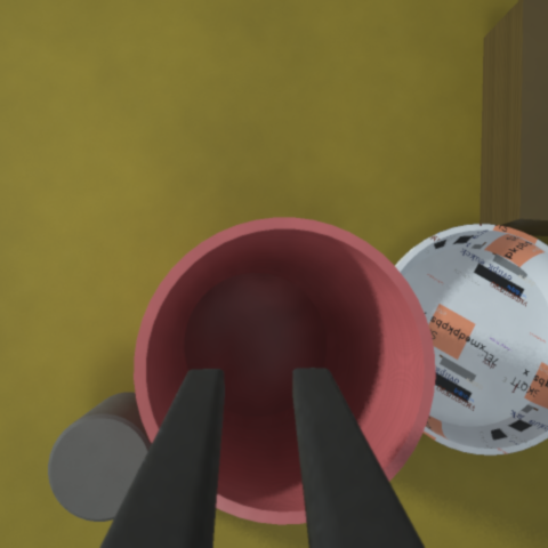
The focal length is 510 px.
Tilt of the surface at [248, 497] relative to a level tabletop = 90 deg
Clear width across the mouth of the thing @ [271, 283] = 7.5 cm
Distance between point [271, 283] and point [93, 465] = 11.4 cm
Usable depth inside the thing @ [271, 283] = 11.5 cm
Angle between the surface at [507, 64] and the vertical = 0 deg
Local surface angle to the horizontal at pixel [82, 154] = 0 deg
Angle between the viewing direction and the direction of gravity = 8 deg
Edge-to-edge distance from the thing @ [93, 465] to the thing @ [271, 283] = 1.6 cm
